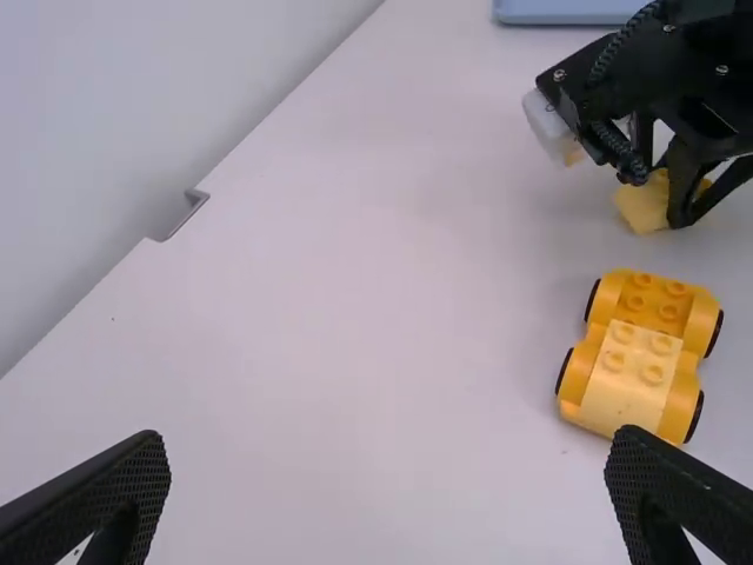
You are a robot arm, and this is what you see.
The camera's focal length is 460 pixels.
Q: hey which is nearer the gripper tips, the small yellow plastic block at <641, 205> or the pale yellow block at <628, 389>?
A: pale yellow block
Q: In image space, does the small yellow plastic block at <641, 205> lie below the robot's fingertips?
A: no
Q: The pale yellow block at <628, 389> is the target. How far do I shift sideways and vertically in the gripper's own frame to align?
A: 10.7 cm right and 5.7 cm down
